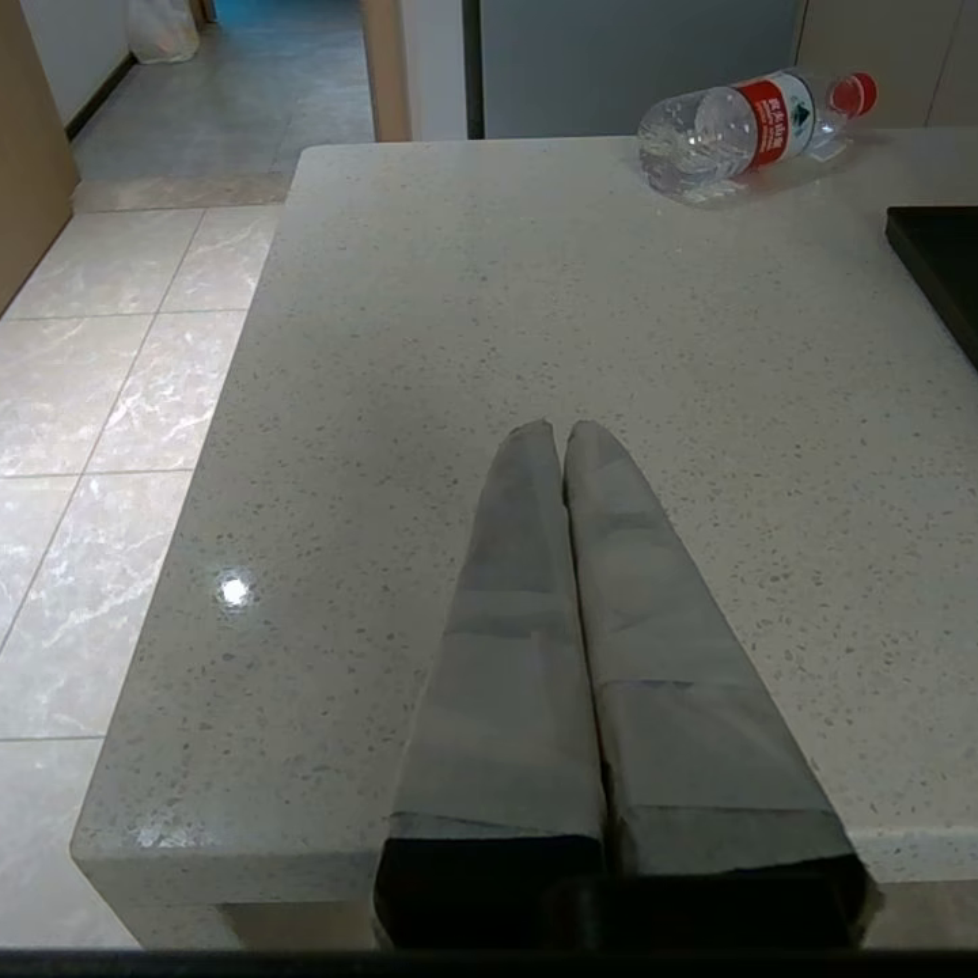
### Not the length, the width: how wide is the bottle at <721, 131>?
Approx. 6.0 centimeters.

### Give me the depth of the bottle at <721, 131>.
Approx. 65.4 centimeters.

